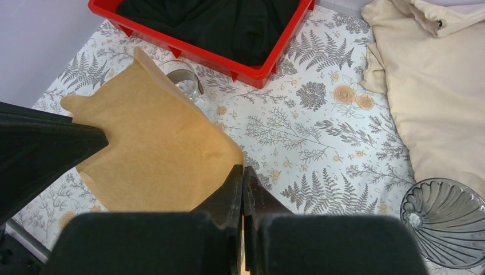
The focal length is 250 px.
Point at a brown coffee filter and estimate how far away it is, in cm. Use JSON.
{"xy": [167, 160], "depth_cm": 16.0}
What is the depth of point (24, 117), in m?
0.115
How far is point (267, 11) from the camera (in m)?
0.467
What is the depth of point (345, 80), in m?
0.479
